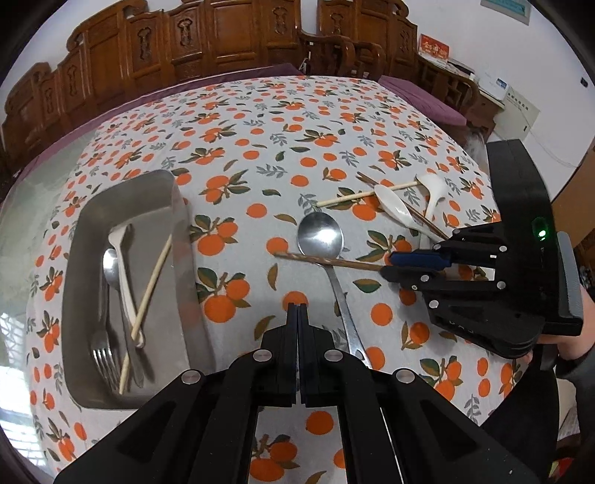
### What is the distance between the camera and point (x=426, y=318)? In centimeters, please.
18.5 centimeters

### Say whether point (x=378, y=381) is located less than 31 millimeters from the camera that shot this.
no

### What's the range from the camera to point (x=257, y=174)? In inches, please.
10.5 inches

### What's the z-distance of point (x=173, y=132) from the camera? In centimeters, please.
32.2 centimeters

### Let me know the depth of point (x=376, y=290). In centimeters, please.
19.9 centimeters

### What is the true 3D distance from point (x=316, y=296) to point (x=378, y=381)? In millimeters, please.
123 millimeters

